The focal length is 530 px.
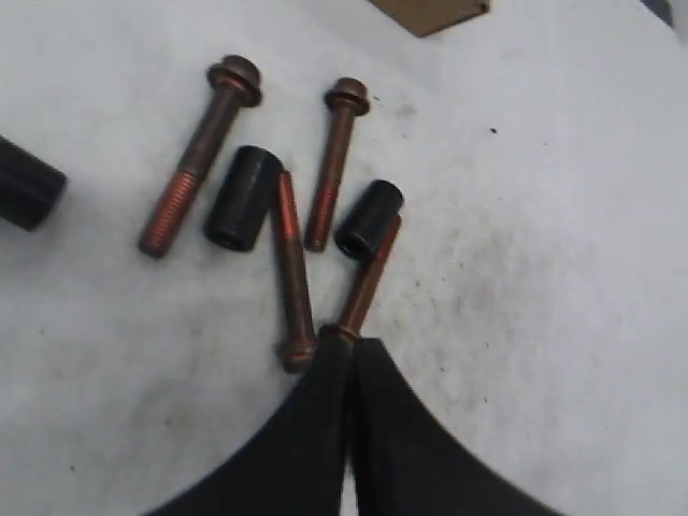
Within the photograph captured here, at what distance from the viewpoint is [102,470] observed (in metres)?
0.155

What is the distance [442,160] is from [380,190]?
7.1cm

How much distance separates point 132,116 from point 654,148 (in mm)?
542

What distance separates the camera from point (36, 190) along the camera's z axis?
13.4cm

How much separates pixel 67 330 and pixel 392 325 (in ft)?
0.454

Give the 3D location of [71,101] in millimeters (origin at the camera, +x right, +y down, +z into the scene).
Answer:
(-81, -39, 158)

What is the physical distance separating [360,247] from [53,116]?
12.0cm

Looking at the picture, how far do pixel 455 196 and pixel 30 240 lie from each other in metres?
0.208

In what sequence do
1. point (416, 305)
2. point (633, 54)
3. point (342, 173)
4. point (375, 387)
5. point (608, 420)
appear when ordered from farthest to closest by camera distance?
point (633, 54) > point (608, 420) > point (416, 305) > point (342, 173) > point (375, 387)

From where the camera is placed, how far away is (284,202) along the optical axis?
200 mm

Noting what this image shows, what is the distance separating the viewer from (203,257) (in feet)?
0.601

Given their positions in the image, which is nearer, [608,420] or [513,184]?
[513,184]

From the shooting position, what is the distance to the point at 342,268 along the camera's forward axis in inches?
8.96

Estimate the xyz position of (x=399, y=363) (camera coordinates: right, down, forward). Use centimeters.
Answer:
(2.5, 6.0, 24.6)

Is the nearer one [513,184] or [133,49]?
[133,49]

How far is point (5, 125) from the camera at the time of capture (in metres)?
0.146

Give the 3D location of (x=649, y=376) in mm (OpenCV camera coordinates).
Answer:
(262, 122, 461)

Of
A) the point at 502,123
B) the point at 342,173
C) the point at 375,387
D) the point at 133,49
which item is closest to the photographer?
the point at 375,387

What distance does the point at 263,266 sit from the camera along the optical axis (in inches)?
7.86

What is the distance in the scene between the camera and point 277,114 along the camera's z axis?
0.695 feet

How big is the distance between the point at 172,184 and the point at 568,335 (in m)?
0.298

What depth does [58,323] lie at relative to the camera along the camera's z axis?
0.151 m

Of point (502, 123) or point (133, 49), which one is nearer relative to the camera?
point (133, 49)
